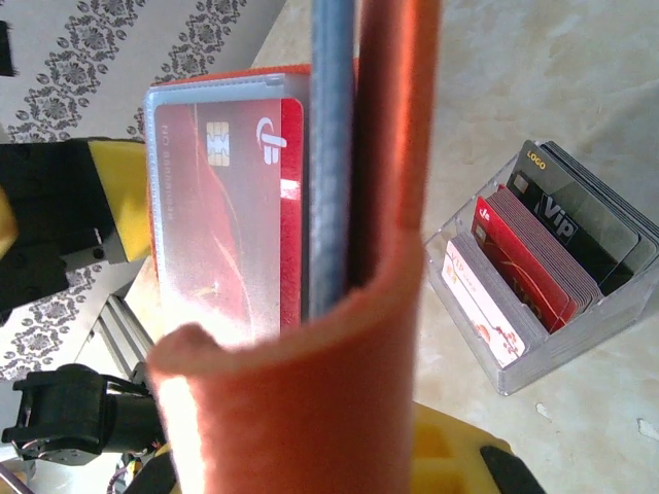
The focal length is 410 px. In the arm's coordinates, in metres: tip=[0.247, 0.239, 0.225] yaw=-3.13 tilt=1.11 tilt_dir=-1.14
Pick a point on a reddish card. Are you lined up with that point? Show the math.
Reddish card: at (520, 268)
Where the gripper would land if lowered straight down: (556, 445)
Offset right in the picture ≈ 0.016 m (measured parallel to the ground, though from here the point appears left of the landing spot)
Offset up in the picture ≈ 0.091 m
Picture right, in the arm's axes = (cos(yaw), sin(yaw)) = (cos(-3.13), sin(-3.13)) = (-1.000, -0.012)
Picture up, in the arm's axes = (-sin(yaw), cos(yaw)) = (0.012, -1.000)
Move = offset right × picture right + offset up × picture up = 0.016 × (-1.000, -0.012) + 0.091 × (0.012, -1.000) = (-0.015, -0.091) m
Target = tip + move = (0.247, 0.239) + (-0.015, -0.091) = (0.232, 0.148) m
Distance to move = √((-0.015)² + (-0.091)²) = 0.092 m
Lined up (within 0.02 m)? 0.092 ≥ 0.02, so no
